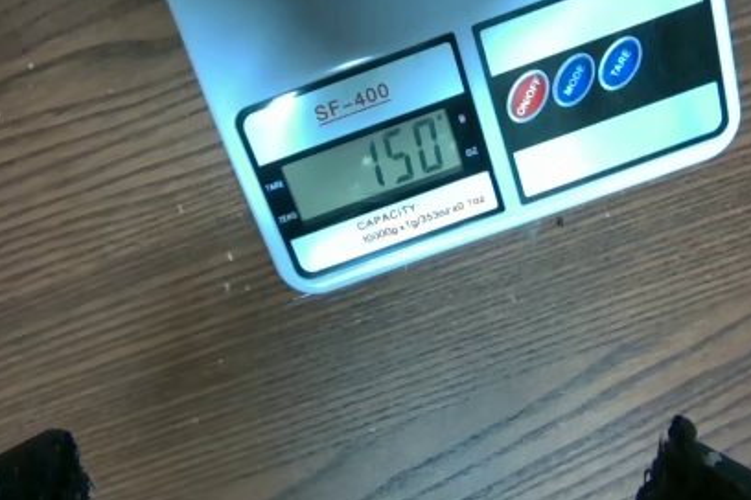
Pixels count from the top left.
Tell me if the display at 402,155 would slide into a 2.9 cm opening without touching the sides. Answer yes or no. yes
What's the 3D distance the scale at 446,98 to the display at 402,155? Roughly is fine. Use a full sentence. The Euclidean distance from the scale at 446,98 to the display at 402,155 measures 2 cm.
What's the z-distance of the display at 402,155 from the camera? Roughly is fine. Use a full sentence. From the lens, the display at 402,155 is about 18 cm away.
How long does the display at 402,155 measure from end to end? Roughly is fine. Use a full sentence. Measured end to end, the display at 402,155 is approximately 5 cm.
